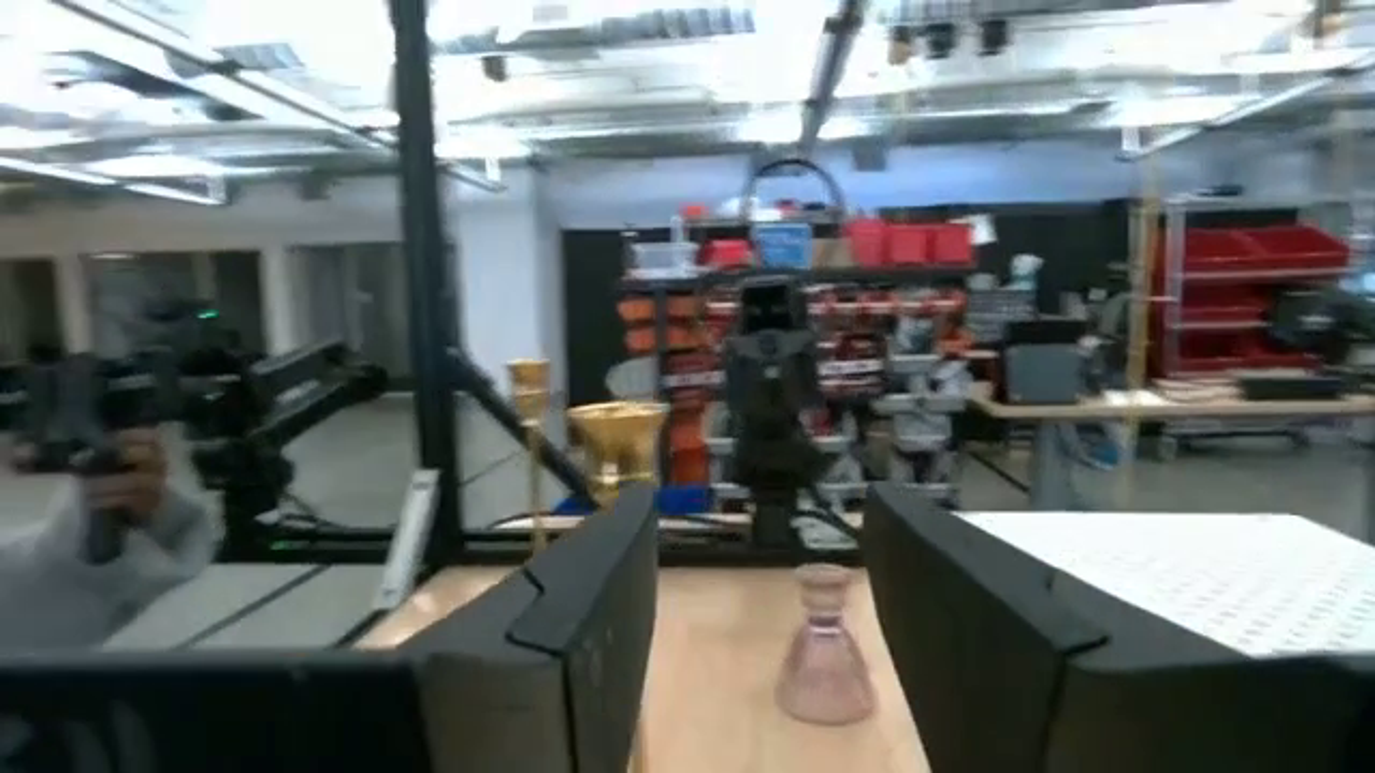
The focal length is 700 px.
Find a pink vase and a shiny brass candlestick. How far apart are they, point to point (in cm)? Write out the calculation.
Pink vase: at (823, 694), depth ≈ 45.6 cm
Shiny brass candlestick: at (527, 372), depth ≈ 47.3 cm
Difference across the image ≈ 29.1 cm
Depth difference = 47.3 - 45.6 = 1.7 cm
Total distance = sqrt(difference across the image^2 + depth difference^2) = sqrt(29.1^2 + 1.7^2) = 29.1 cm
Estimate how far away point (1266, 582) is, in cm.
32.2
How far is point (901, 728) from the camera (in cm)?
44.2
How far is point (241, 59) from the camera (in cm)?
359.2
